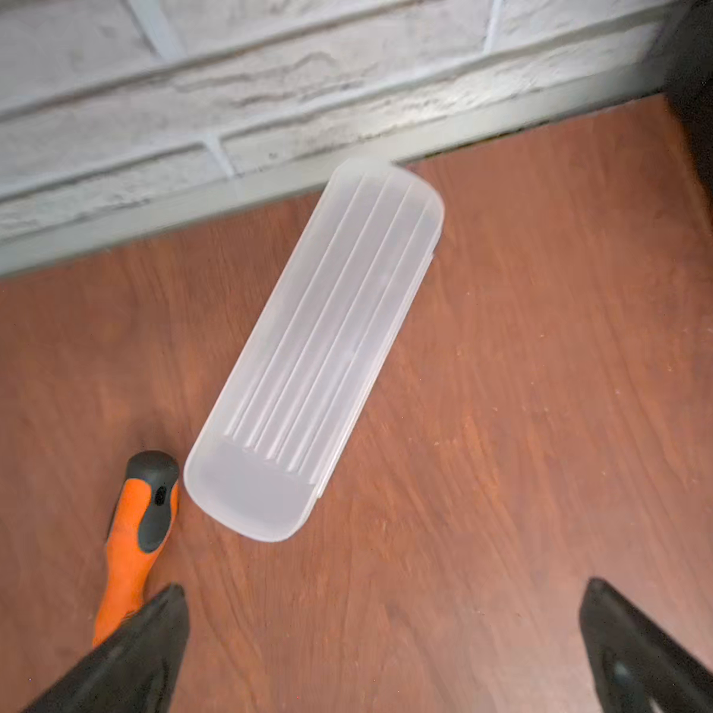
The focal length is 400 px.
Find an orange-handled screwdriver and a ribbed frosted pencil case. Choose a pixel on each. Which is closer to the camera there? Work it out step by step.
Orange-handled screwdriver: at (139, 530), depth ≈ 21.9 cm
Ribbed frosted pencil case: at (314, 352), depth ≈ 25.4 cm
Compare the depths: 21.9 < 25.4
Closer to the camera: orange-handled screwdriver
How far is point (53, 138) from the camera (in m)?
0.22
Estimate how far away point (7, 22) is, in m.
0.17
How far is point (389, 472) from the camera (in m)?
0.24
